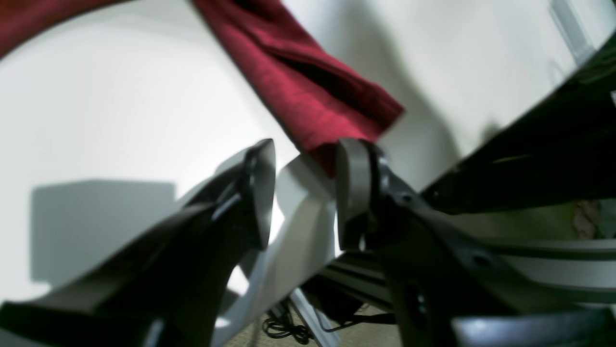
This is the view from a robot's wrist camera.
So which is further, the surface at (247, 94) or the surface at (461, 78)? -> The surface at (461, 78) is deeper.
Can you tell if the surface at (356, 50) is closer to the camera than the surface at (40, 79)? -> No.
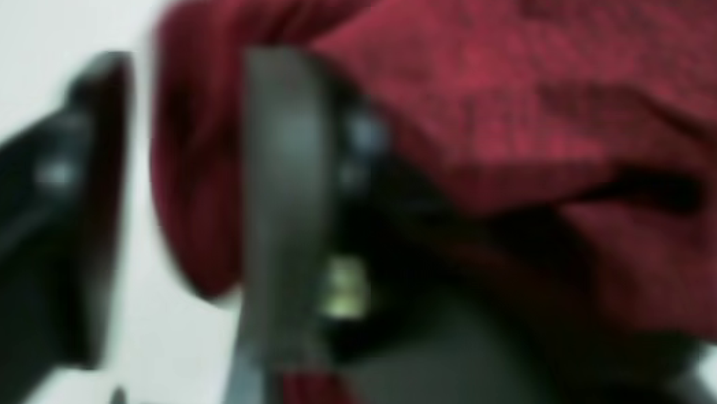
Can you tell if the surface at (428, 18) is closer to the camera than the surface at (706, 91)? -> No.
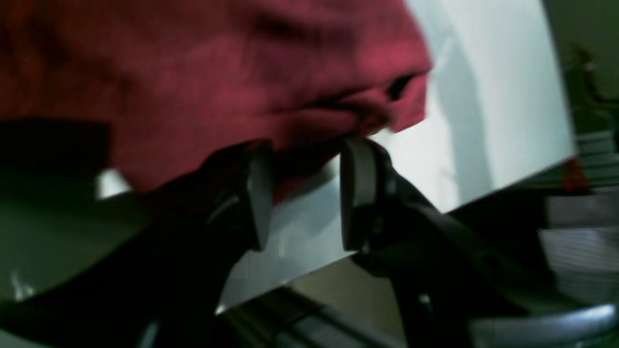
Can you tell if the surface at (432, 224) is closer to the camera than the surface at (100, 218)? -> Yes.
